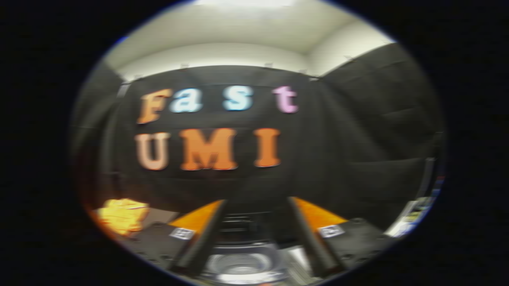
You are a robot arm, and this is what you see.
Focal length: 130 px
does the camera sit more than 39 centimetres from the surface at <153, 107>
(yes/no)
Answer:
yes
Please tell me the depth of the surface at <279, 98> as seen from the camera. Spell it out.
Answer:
one hundred four centimetres
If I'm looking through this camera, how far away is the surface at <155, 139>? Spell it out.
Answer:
seventy-seven centimetres
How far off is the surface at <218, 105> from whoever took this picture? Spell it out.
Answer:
ninety centimetres
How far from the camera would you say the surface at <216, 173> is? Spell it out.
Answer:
eighty-three centimetres
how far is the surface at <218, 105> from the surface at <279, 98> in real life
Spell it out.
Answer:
fifty-two centimetres
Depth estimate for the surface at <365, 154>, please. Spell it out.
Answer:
seventy-one centimetres
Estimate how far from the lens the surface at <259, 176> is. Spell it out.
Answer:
ninety centimetres
